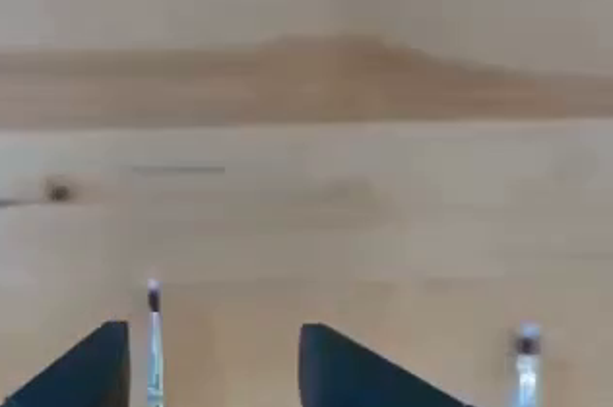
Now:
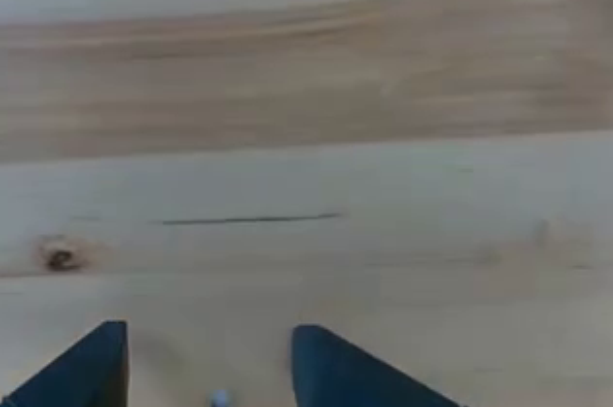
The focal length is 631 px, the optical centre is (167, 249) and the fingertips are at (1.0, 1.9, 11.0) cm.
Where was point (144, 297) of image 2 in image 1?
[113, 218]
